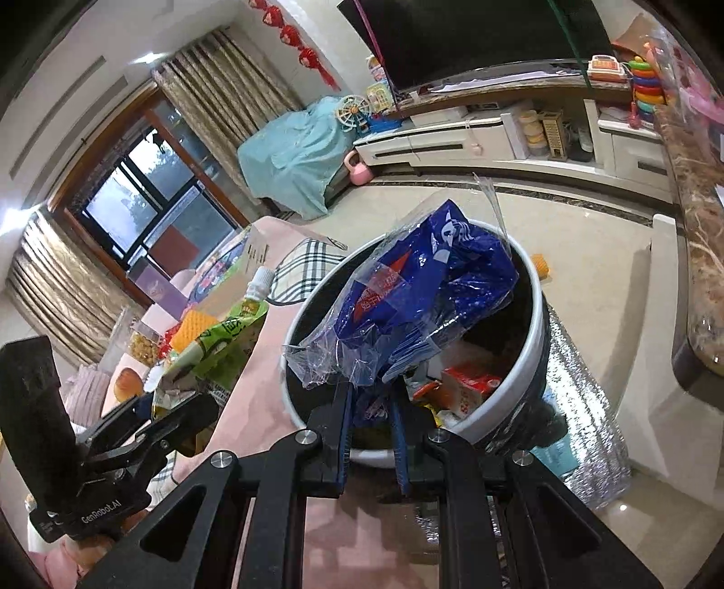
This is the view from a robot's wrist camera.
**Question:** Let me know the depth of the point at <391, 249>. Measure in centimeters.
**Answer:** 10.2 centimeters

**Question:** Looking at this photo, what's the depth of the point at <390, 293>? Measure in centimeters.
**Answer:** 9.7 centimeters

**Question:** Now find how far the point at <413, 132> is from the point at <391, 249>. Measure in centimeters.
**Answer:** 144.9 centimeters

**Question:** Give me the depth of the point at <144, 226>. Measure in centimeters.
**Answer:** 287.5 centimeters

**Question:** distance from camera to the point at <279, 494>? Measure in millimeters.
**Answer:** 53 millimeters

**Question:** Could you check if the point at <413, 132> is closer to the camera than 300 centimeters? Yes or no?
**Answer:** yes

